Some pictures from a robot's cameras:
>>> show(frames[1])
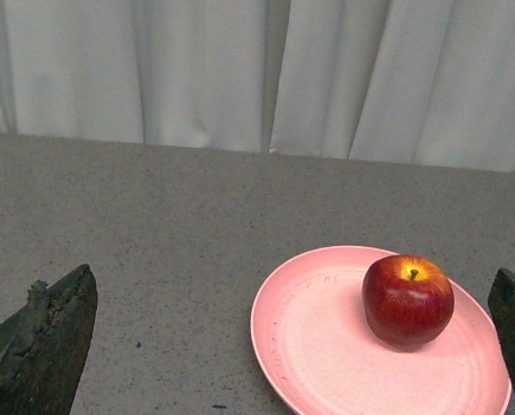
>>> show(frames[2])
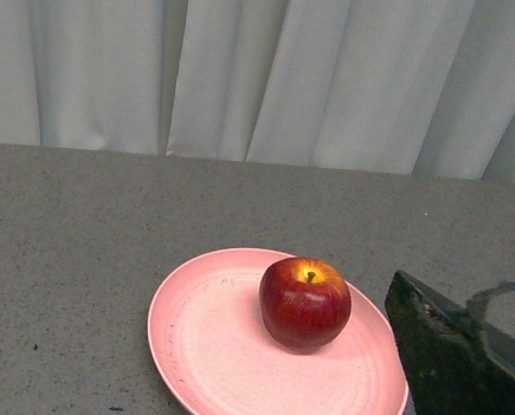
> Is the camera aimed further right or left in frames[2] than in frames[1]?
right
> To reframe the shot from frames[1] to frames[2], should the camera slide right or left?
right
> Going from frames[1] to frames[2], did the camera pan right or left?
right
